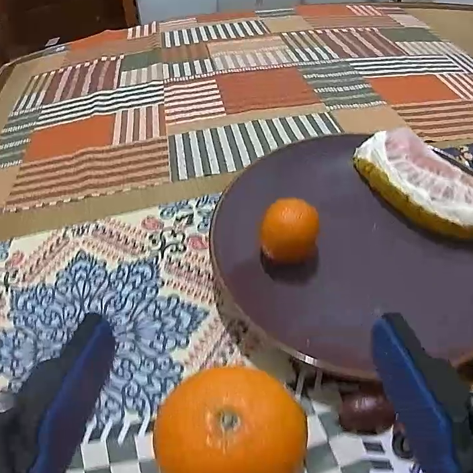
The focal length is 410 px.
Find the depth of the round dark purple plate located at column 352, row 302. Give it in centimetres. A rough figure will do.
I'd say 22 centimetres.
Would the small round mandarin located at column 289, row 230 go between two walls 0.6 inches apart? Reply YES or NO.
NO
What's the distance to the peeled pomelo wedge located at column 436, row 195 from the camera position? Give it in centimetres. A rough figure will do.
Depth: 24 centimetres.
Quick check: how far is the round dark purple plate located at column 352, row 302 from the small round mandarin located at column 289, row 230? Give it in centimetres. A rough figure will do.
I'd say 5 centimetres.
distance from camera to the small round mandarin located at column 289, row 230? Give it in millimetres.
It's 221 millimetres away.
